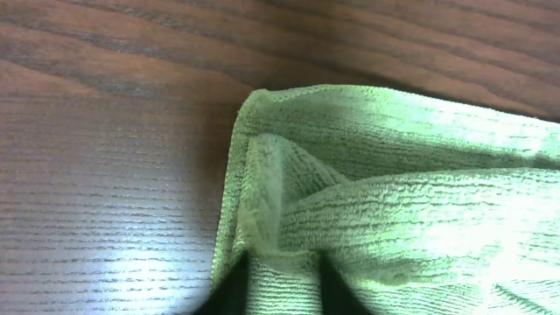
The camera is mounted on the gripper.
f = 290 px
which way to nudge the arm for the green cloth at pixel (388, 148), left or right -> Right for the green cloth at pixel (388, 148).
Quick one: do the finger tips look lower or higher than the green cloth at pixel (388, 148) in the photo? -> The finger tips are lower in the photo.
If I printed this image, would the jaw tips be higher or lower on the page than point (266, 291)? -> The jaw tips are higher in the image.
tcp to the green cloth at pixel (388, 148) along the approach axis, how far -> It's 7.1 cm.
